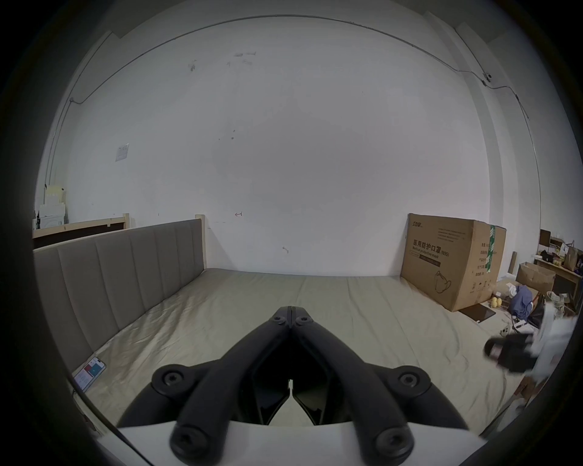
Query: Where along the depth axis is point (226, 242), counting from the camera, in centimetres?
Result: 115.9
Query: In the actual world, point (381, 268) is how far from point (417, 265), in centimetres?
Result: 28.3
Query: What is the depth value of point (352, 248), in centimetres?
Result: 116.2
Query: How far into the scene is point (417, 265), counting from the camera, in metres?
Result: 0.982
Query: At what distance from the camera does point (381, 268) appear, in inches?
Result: 46.6
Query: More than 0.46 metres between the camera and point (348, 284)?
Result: Yep
